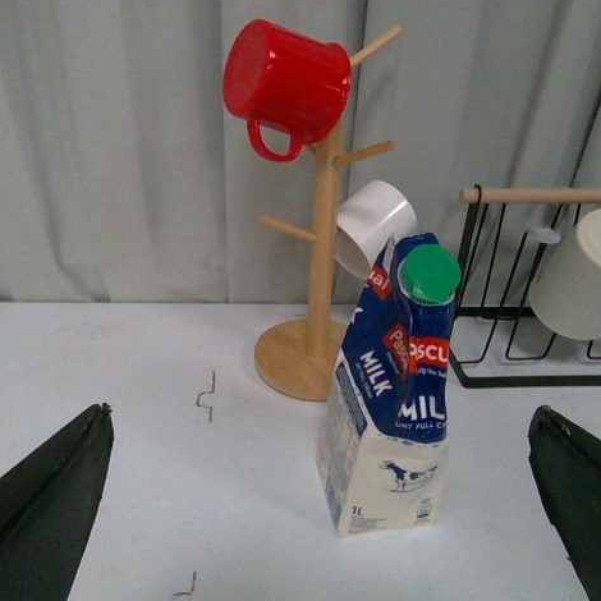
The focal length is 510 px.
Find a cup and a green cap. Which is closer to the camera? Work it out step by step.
Cup: pixel (285, 83), depth: about 33.0 cm
Green cap: pixel (431, 271), depth: about 26.5 cm
Depths: 26.5 < 33.0
Closer to the camera: green cap
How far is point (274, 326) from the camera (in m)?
0.55
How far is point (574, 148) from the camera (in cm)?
50.9
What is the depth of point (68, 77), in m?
0.44
